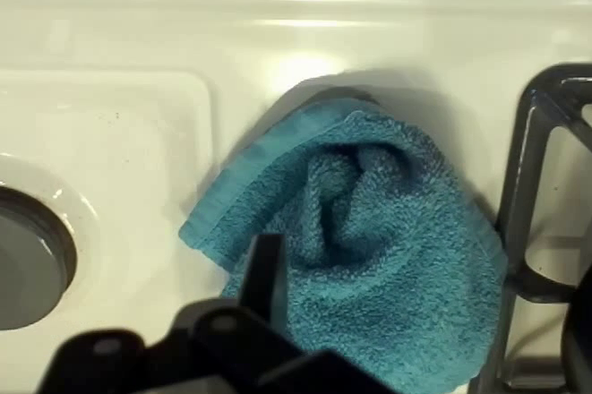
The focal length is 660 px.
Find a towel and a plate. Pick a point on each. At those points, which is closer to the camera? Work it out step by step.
Towel: pixel (399, 295), depth ≈ 28.8 cm
Plate: pixel (139, 152), depth ≈ 33.7 cm
Comparison: 28.8 < 33.7
Answer: towel
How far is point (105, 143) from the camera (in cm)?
33.4
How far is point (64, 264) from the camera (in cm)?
35.0
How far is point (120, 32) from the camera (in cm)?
29.3
